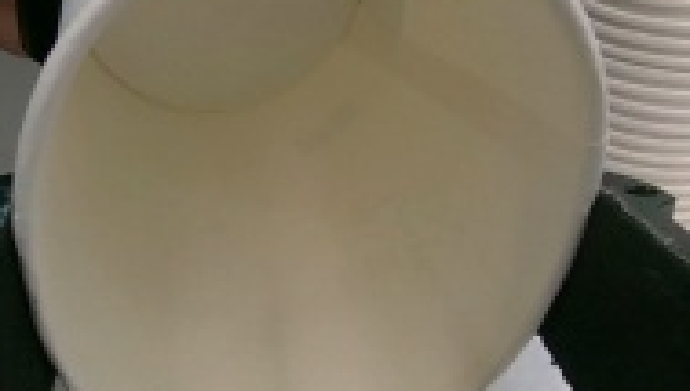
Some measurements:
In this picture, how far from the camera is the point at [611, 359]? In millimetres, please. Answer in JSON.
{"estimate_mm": 97}

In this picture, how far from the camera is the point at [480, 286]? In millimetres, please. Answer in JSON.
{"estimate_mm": 116}

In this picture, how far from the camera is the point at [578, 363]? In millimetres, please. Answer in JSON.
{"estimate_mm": 104}

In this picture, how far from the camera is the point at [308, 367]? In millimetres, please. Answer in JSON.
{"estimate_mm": 118}

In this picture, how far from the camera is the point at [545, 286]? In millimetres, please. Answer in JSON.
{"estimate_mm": 108}

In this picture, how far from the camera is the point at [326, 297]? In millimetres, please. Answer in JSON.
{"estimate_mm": 129}

